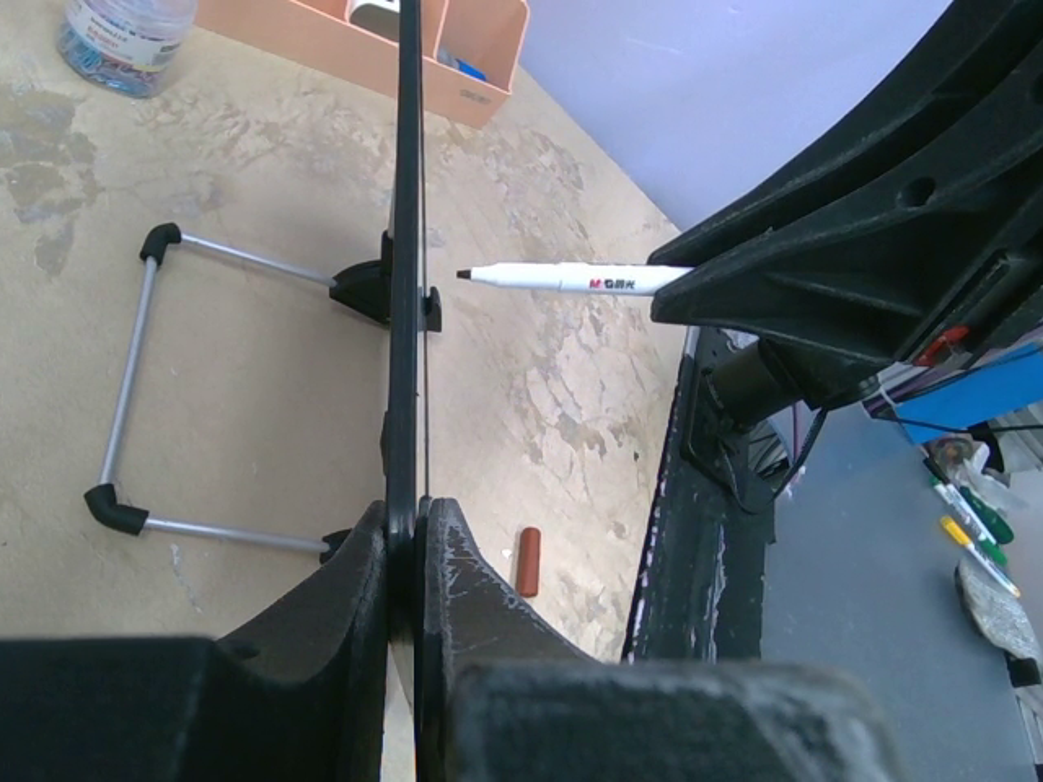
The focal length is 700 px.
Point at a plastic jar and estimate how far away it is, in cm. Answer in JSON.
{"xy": [123, 36], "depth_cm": 35.4}
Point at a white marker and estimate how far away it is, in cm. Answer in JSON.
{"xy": [574, 277], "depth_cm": 22.7}
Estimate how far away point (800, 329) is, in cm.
23.1
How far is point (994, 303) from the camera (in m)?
0.20
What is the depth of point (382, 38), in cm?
50.3
